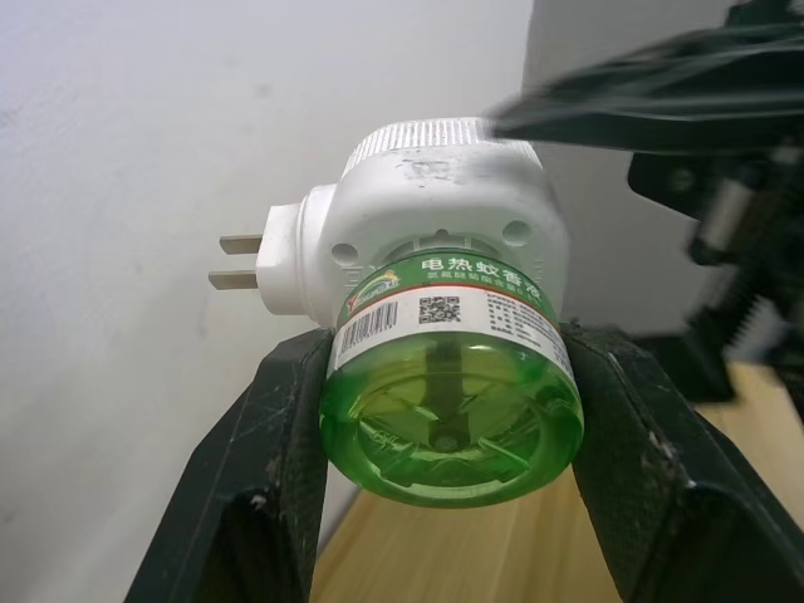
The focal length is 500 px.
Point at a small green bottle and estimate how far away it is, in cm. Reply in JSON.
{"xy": [450, 402], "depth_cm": 7.4}
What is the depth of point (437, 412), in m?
0.075
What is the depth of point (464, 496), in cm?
8.3
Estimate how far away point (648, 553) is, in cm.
6.2
